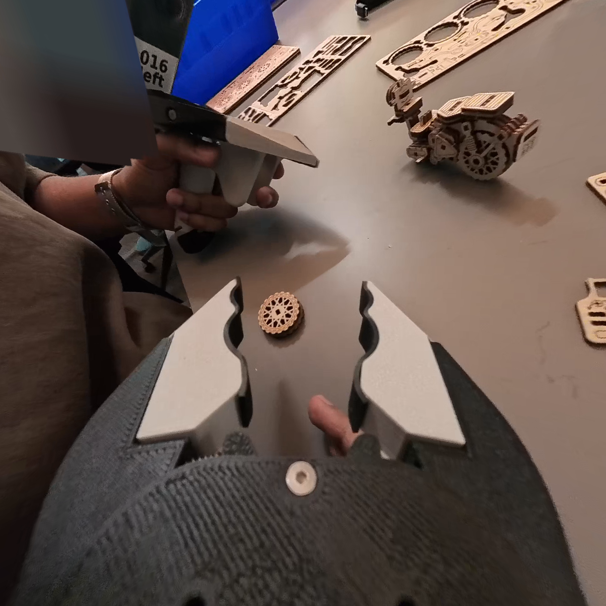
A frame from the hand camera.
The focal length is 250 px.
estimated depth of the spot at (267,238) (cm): 24.4
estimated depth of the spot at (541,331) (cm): 13.0
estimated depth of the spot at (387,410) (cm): 6.7
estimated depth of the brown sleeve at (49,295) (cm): 15.3
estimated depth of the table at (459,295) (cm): 15.3
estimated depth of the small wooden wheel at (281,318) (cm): 18.4
